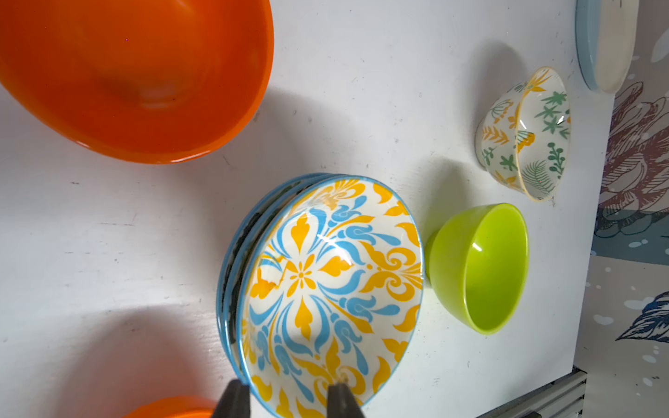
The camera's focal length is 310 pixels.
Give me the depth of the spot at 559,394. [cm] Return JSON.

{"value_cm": 60.4}

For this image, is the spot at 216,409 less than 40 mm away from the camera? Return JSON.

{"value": false}

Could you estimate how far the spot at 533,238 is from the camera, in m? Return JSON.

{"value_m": 0.482}

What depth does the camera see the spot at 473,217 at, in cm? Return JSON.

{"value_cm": 28.8}

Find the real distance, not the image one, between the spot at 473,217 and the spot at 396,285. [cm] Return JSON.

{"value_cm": 12.3}

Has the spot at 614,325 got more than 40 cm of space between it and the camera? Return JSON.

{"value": true}

